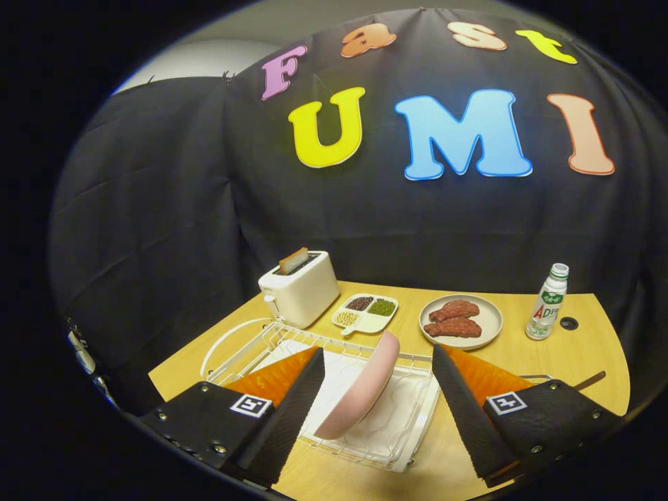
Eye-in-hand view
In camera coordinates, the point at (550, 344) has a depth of 271 millimeters.
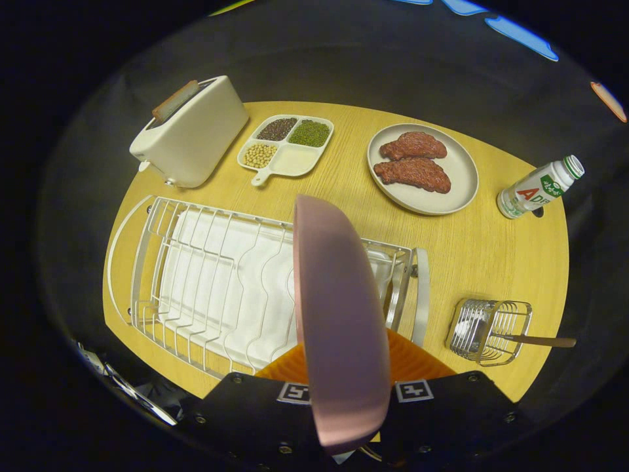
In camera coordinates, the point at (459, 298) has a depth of 251 millimeters.
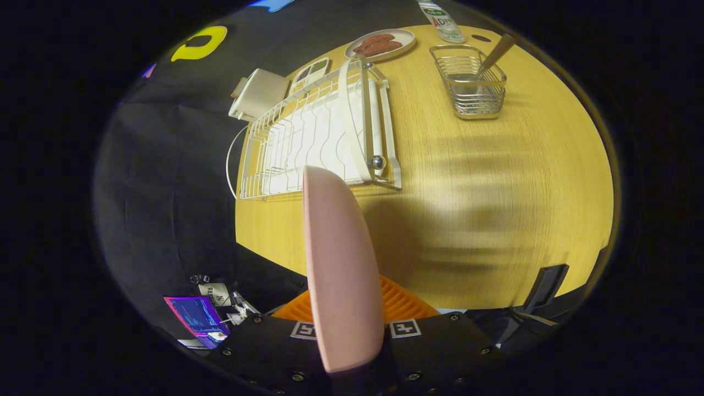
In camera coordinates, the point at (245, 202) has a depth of 571 millimeters.
